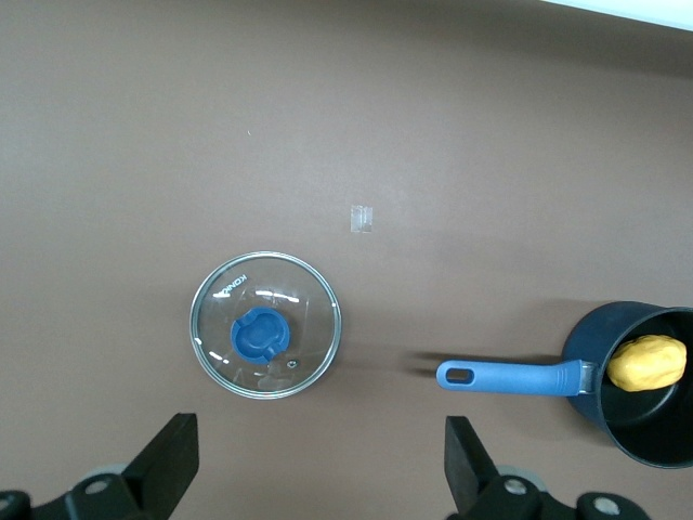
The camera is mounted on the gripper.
Could you estimate how far the spot at (75, 83) is from the camera?
Options: 22.4 cm | 45.7 cm
-> 45.7 cm
Distance between the spot at (605, 172) and the spot at (494, 491) please
Options: 22.8 cm | 50.1 cm
-> 50.1 cm
Farther one, the spot at (479, 282) or the spot at (494, 491)?
Options: the spot at (494, 491) | the spot at (479, 282)
-> the spot at (479, 282)
Need depth of the spot at (384, 493) from the camera.
Options: 50.4 cm | 99.5 cm | 25.6 cm
-> 50.4 cm
What distance separates the spot at (72, 180) from the camera?
Options: 28.0 cm | 16.9 cm | 10.2 cm | 46.4 cm
-> 46.4 cm
How far is the spot at (72, 180) to the spot at (384, 493)?
Options: 33.9 cm | 117.3 cm | 77.6 cm | 51.3 cm
-> 51.3 cm
